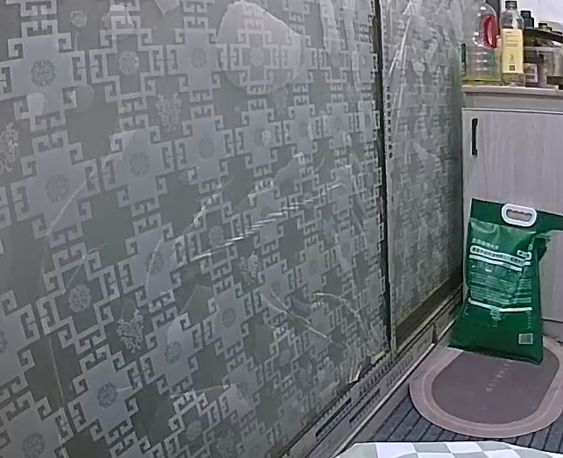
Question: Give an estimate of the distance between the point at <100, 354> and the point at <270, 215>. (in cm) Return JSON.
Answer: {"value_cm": 33.9}

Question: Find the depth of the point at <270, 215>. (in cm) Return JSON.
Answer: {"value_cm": 80.3}

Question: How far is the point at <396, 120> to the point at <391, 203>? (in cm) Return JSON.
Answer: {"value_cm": 20.7}

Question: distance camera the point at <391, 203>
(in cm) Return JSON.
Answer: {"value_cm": 114.4}

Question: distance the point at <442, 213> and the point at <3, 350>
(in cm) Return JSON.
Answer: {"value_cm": 129.0}

